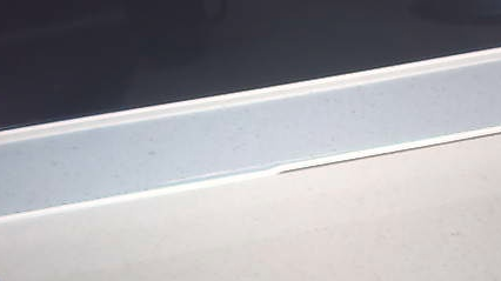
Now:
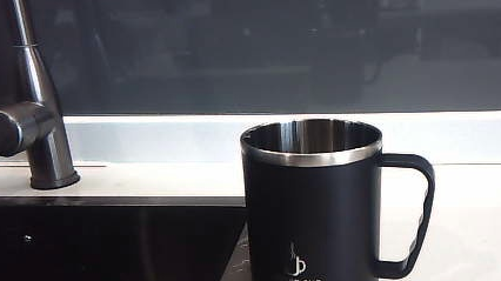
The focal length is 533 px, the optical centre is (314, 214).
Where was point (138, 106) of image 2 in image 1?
out of view
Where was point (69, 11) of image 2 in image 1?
out of view
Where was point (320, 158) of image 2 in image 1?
out of view
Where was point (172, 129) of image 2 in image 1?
out of view
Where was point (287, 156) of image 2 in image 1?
out of view
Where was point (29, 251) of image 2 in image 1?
out of view
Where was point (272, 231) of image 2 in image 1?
out of view
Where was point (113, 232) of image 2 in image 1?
out of view
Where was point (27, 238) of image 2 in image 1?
out of view
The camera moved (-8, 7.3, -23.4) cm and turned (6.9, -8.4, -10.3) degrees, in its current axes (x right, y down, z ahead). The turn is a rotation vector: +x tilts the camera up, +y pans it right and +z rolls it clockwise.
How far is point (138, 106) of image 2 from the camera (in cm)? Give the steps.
Match in image 1: out of view, so can't triangulate
Estimated depth: about 62.1 cm
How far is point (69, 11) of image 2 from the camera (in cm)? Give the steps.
Match in image 1: out of view, so can't triangulate
Estimated depth: about 58.1 cm
